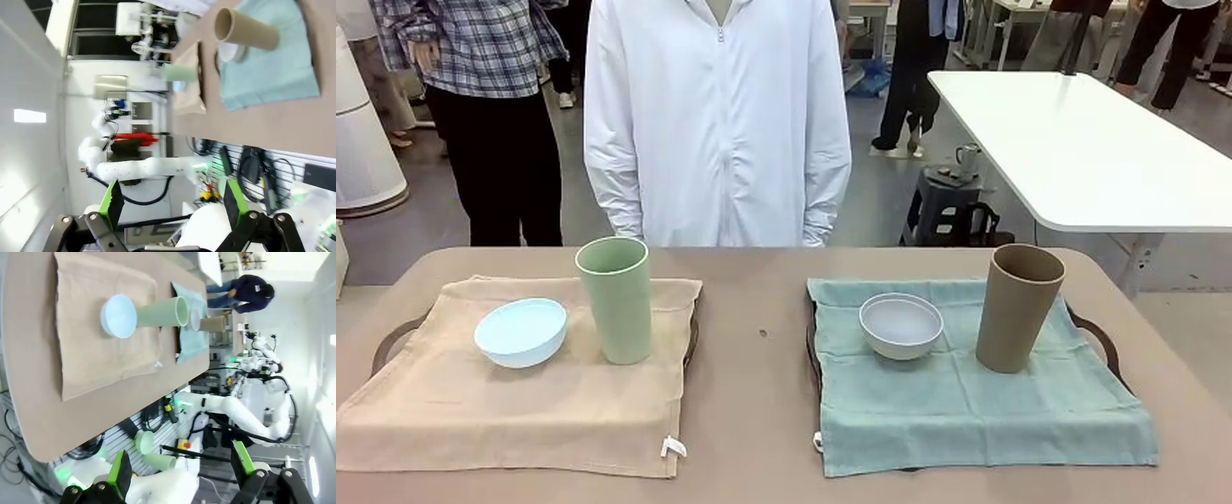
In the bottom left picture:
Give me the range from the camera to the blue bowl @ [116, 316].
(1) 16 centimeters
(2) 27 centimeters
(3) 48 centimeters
(3)

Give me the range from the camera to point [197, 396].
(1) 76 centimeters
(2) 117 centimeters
(2)

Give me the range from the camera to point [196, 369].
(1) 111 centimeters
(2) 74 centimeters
(1)

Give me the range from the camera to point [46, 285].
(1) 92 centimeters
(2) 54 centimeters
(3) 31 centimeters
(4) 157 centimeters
(3)

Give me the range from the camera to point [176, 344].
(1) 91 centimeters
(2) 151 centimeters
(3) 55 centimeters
(1)

